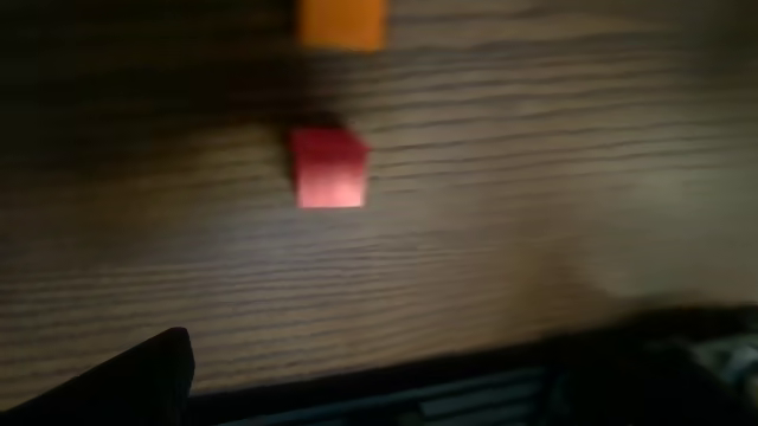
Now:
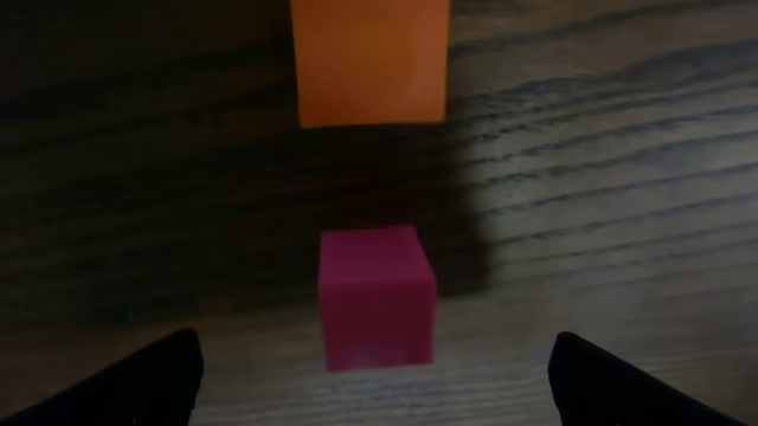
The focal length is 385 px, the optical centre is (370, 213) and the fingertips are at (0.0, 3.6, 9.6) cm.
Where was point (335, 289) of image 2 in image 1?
[307, 152]
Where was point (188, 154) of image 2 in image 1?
[215, 60]
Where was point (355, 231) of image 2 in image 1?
[314, 129]
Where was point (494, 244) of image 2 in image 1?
[397, 148]
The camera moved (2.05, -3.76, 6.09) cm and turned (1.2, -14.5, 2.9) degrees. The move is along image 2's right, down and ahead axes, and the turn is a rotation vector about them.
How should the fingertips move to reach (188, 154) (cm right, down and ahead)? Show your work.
Match in image 1: (215, 60)
Lens distortion: small
Corrected for the turn = (215, 60) rotated by (-1.2, 14.5, -2.9) degrees = (314, 84)
Parallax in x = 314 - 188 = 126 px
Pixels from centre = 314 - 370 = -56 px
Depth = (focal length * move right - pixels from centre * move ahead) / parallax = (385 * 2.05 - (-56) * 6.09) / 126 = (789.25 - (-341.04)) / 126 = 1130.29 / 126 = 9.0 cm
Right of the camera = (x - centre x) * depth / focal length = (188 - 370) * 9.0 / 385 = -4.3 cm
Down from the camera = (y - centre y) * depth / focal length = (154 - 213) * 9.0 / 385 = -1.4 cm
From the fingertips = (right, down, depth) - fingertips = (-4.3, -1.4, 9.0) - (0.0, 3.6, 9.6) = (-4.3, -5.0, -0.6) cm
If I closed now, would that point be between the fingertips? no
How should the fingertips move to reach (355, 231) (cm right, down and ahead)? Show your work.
Match in image 1: (314, 129)
Lens distortion: small
Corrected for the turn = (314, 129) rotated by (-1.2, 14.5, -2.9) degrees = (408, 138)
Parallax in y = 138 - 231 = -93 px
Pixels from centre = 138 - 213 = -75 px
Depth = (focal length * move down - pixels from centre * move ahead) / parallax = (385 * (-3.76) - (-75) * 6.09) / (-93) = (-1447.6 - (-456.75)) / (-93) = -990.85 / (-93) = 10.7 cm
Right of the camera = (x - centre x) * depth / focal length = (355 - 370) * 10.7 / 385 = -0.4 cm
Down from the camera = (y - centre y) * depth / focal length = (231 - 213) * 10.7 / 385 = 0.5 cm
From the fingertips = (right, down, depth) - fingertips = (-0.4, 0.5, 10.7) - (0.0, 3.6, 9.6) = (-0.4, -3.1, 1.1) cm
If I closed now, would that point be between the fingertips? no
